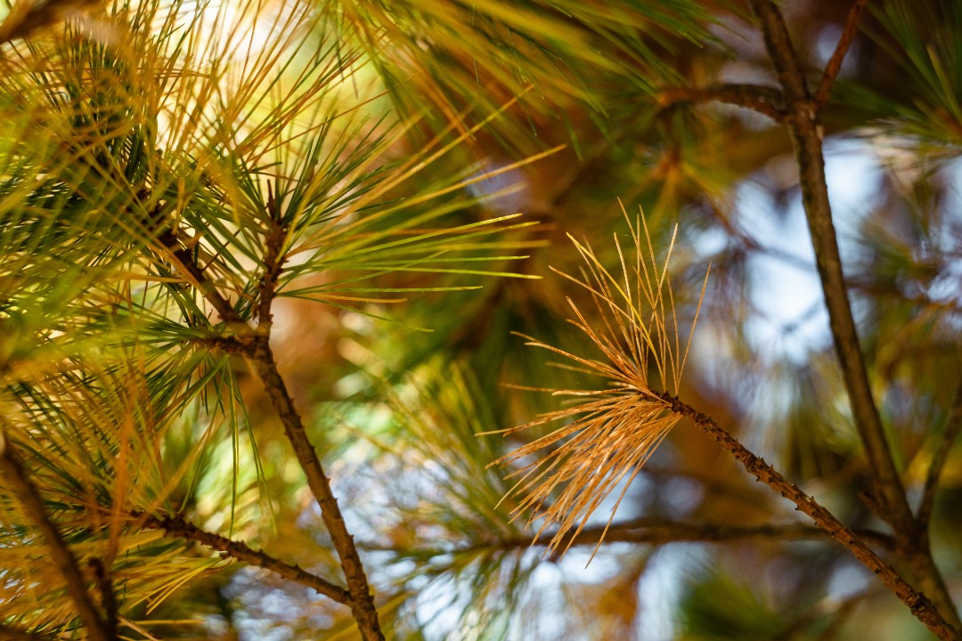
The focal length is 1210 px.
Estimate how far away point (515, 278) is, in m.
0.859
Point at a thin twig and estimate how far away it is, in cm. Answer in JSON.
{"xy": [659, 537], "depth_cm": 67.2}
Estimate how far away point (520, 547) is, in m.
0.692
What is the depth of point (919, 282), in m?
0.883
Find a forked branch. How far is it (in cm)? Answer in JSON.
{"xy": [244, 555], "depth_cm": 51.1}
